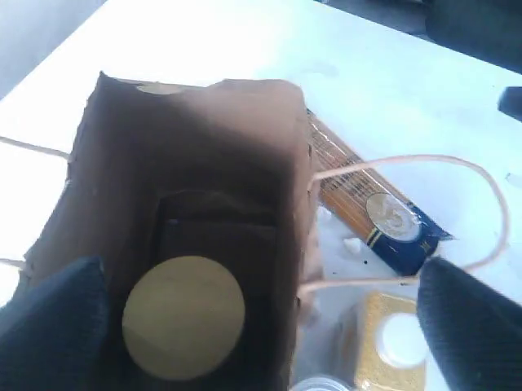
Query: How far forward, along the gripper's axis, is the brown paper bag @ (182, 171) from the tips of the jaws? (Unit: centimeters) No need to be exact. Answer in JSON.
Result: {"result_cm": 28}
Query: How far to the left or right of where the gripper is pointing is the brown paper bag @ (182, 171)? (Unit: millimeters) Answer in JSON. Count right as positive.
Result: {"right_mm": -80}
